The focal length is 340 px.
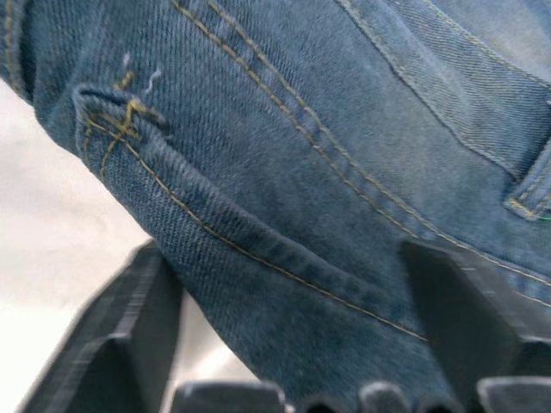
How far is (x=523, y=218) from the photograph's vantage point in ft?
0.485

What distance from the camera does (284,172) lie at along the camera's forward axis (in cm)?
10.4

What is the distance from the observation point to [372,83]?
125 mm

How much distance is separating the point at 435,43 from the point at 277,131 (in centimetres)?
9.1

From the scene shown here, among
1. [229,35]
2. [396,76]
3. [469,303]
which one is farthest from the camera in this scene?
[396,76]

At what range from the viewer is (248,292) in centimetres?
8.5

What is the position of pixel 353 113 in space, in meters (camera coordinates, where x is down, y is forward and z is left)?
(-0.033, 0.119, -0.028)

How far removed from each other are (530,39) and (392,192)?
5.00 inches

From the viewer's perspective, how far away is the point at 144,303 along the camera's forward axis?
0.219 ft

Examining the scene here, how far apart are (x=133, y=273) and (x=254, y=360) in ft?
0.125

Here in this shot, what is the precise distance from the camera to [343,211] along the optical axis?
0.115 meters

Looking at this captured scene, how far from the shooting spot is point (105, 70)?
78mm

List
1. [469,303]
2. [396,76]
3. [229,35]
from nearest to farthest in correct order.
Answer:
1. [469,303]
2. [229,35]
3. [396,76]

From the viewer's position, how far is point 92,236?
10.3 centimetres

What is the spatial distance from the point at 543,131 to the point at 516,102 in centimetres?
1.8

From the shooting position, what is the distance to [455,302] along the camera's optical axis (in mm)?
76

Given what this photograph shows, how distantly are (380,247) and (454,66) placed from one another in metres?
0.090

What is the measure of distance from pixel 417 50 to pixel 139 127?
4.64 inches

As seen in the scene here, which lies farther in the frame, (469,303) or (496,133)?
(496,133)

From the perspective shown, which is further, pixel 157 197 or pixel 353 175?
pixel 353 175

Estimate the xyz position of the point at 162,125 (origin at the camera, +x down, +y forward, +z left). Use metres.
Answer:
(-0.020, 0.081, 0.027)

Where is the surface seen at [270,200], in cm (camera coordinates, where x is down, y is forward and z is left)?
(-0.2, 10.0, 0.1)

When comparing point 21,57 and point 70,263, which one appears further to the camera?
point 70,263
